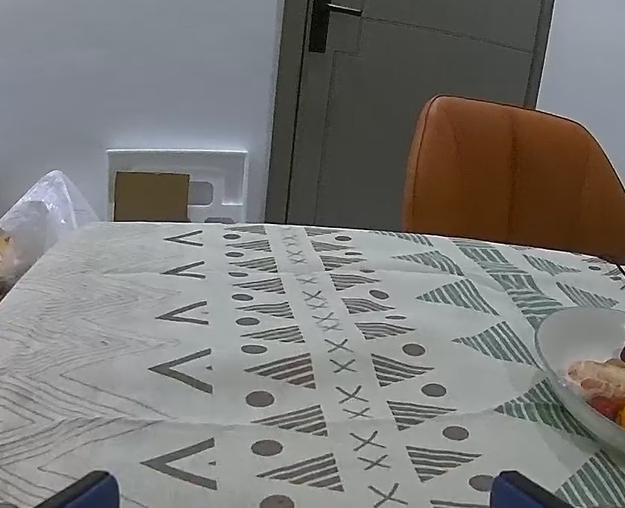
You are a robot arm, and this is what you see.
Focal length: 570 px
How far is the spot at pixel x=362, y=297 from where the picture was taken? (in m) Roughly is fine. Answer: Around 0.50 m.
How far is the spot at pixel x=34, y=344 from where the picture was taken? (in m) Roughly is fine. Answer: Around 0.38 m.
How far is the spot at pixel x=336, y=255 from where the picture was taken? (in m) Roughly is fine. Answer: Around 0.59 m.
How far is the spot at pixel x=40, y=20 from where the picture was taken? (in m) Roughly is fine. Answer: Around 1.54 m.
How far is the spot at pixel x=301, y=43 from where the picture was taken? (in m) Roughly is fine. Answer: Around 1.68 m.
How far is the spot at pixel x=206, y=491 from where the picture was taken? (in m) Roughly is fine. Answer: Around 0.28 m.
